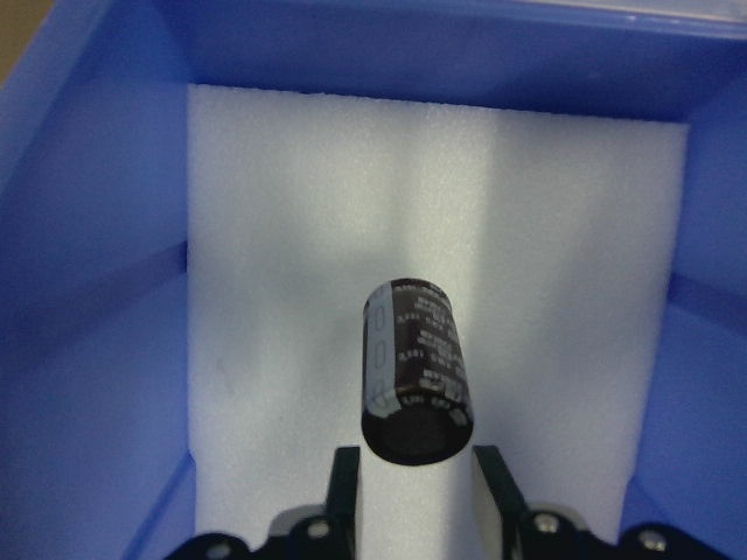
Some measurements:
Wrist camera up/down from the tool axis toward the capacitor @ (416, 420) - Up.
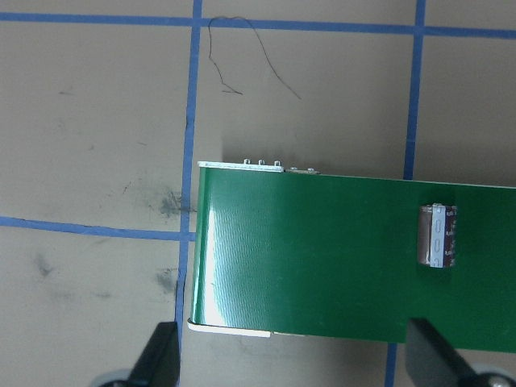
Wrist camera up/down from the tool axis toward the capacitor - Up.
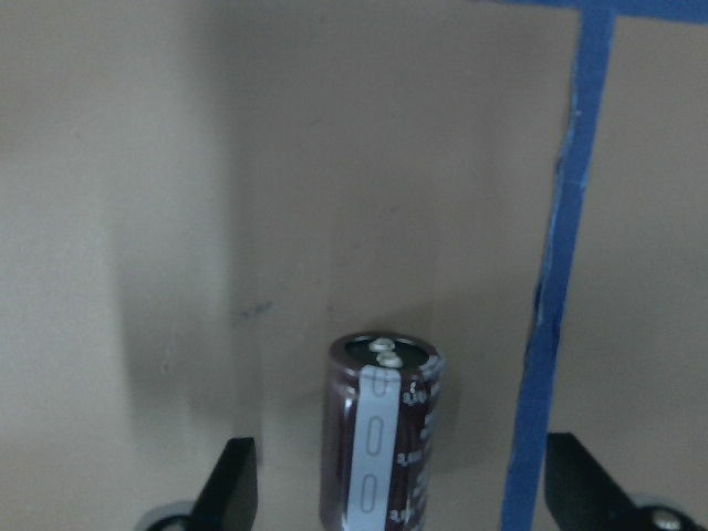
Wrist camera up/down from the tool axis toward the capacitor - Up.
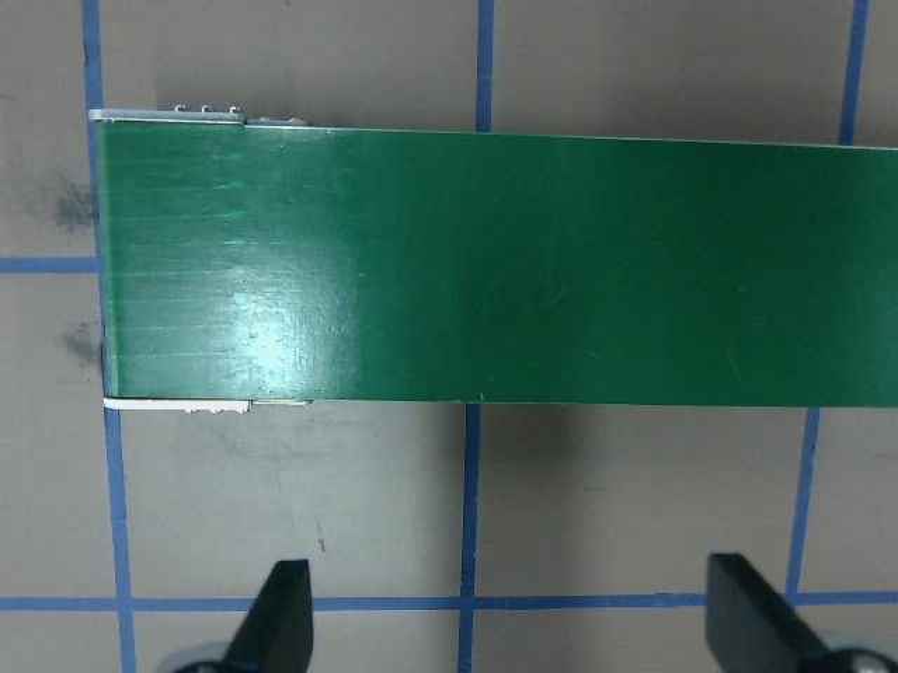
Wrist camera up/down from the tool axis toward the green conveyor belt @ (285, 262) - Up.
